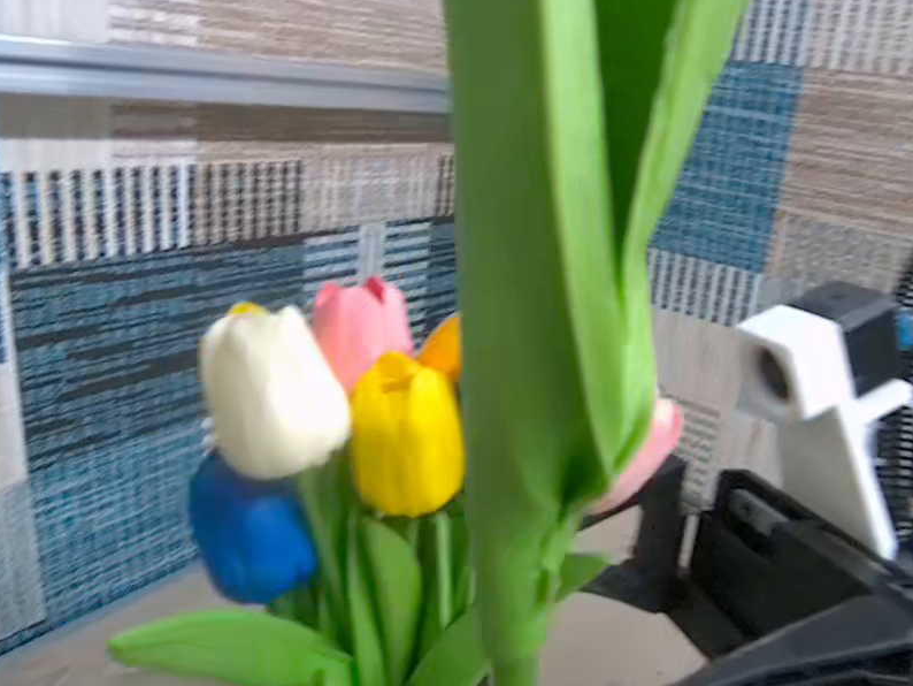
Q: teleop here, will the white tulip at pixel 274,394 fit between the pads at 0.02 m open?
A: No
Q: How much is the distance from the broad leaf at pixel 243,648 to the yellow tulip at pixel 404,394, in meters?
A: 0.077
